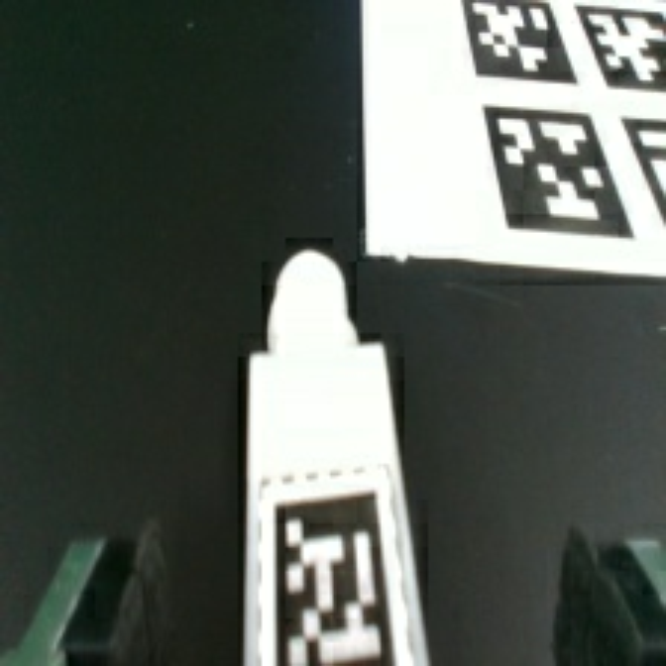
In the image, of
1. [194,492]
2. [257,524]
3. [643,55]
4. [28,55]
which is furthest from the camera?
[643,55]

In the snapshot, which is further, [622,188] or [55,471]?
[622,188]

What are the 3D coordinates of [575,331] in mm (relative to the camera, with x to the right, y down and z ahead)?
(76, 1, 151)

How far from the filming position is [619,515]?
4.88 inches

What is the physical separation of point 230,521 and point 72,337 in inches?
2.49

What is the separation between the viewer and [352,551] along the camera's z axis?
3.19 inches

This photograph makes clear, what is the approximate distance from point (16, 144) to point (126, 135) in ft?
0.13

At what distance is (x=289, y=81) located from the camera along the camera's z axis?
207 millimetres

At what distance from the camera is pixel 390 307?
153 mm

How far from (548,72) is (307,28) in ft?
0.37

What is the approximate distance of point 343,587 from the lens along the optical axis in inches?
3.08

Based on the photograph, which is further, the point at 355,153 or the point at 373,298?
the point at 355,153

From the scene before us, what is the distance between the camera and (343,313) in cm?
11.9

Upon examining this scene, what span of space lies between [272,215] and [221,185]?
22mm

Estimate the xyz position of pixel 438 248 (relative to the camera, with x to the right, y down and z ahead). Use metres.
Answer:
(0.035, -0.016, 0.165)

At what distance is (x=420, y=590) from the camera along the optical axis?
0.11 metres

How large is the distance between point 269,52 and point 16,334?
123 millimetres

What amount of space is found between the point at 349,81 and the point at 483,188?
0.07 m

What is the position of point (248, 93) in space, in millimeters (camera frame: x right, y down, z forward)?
(-38, -56, 201)

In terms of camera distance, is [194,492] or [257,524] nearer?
[257,524]

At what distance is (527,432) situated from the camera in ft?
0.44

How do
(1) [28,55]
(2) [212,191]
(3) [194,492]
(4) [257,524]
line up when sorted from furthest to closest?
(1) [28,55]
(2) [212,191]
(3) [194,492]
(4) [257,524]

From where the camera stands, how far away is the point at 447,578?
0.378 ft
